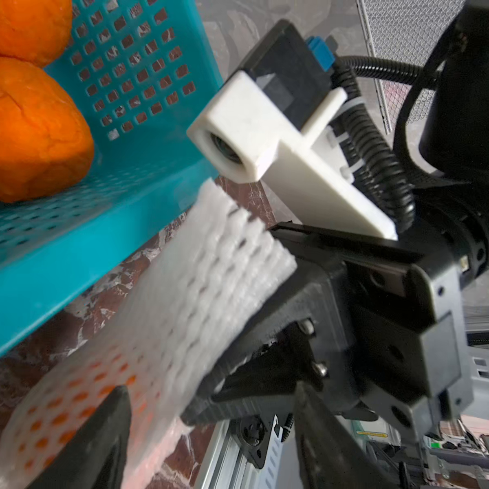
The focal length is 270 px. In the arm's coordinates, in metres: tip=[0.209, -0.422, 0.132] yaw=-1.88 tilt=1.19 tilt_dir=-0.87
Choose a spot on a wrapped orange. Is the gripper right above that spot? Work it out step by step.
Wrapped orange: pixel (75, 406)
Going straight down, the gripper lands at: (179, 397)
Gap right in the picture ≈ -0.020 m
Gap up in the picture ≈ -0.002 m
Picture right, in the arm's axes = (cos(yaw), sin(yaw)) = (cos(-1.88), sin(-1.88)) = (-0.304, -0.953)
Picture up, in the arm's axes = (-sin(yaw), cos(yaw)) = (0.953, -0.304)
Move = gap right × picture right + gap up × picture up = -0.020 × (-0.304, -0.953) + (-0.002) × (0.953, -0.304) = (0.004, 0.020) m
Goal = tip + move = (0.209, -0.422) + (0.004, 0.020) = (0.213, -0.402) m
Distance to move = √(0.004² + 0.020²) = 0.02040 m
Lined up (within 0.02 m)? 0.02040 ≥ 0.02, so no
